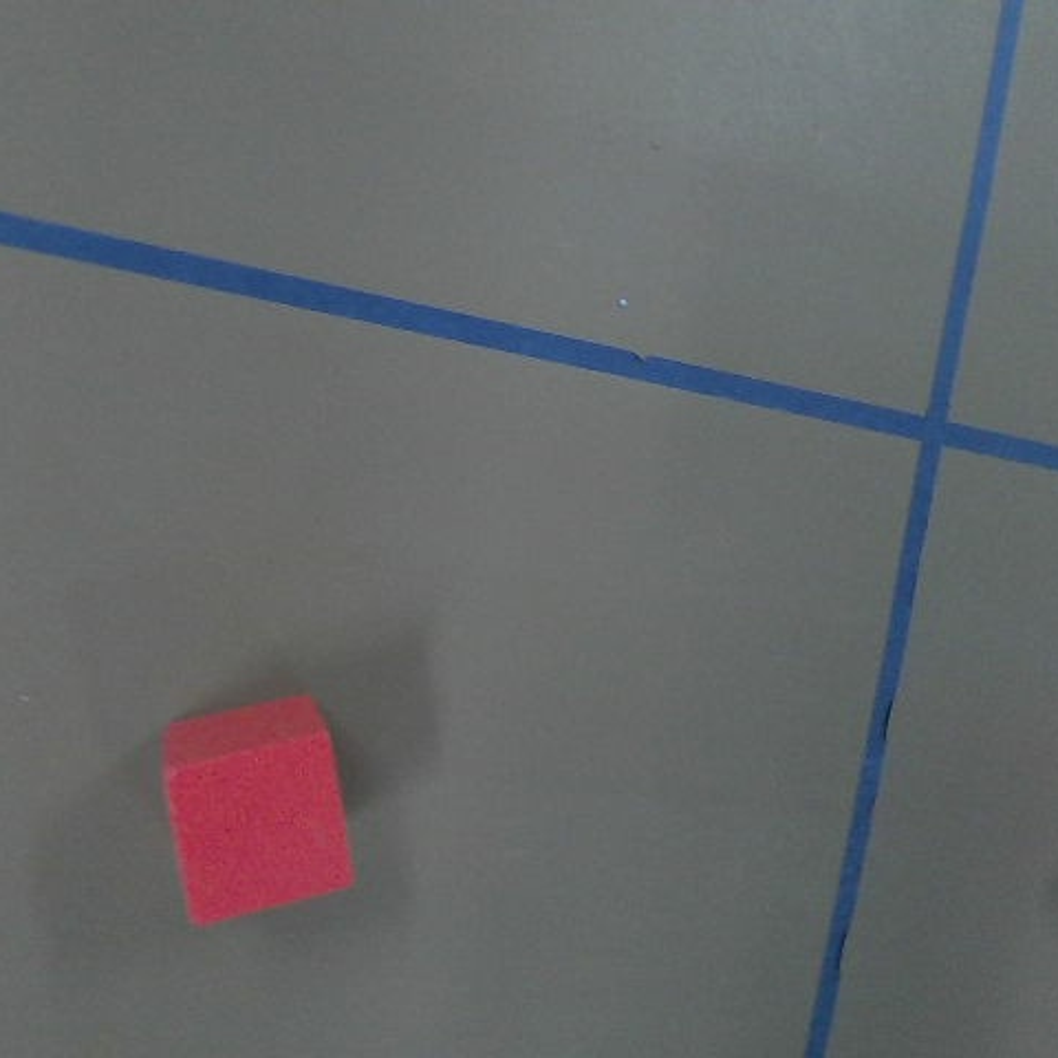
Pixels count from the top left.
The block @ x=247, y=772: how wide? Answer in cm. around 4.9cm
